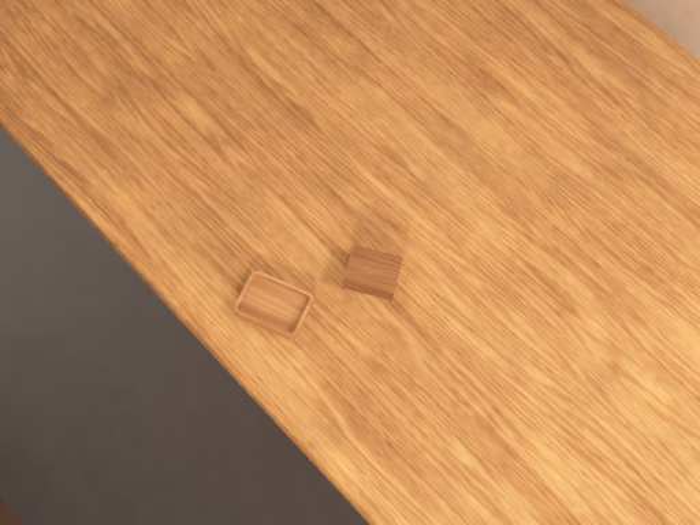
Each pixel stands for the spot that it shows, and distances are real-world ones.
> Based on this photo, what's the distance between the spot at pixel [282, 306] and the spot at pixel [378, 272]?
10.9 cm
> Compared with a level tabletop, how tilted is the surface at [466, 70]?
0 deg
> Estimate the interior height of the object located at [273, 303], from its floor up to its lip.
0.8 cm
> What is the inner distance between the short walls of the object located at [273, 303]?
6.6 cm
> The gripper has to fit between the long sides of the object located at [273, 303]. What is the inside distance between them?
4.7 cm
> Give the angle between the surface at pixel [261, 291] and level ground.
0 deg
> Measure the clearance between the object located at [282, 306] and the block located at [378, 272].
3.5 cm
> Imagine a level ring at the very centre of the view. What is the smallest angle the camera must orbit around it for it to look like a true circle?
24 deg
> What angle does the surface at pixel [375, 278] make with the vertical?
90 deg
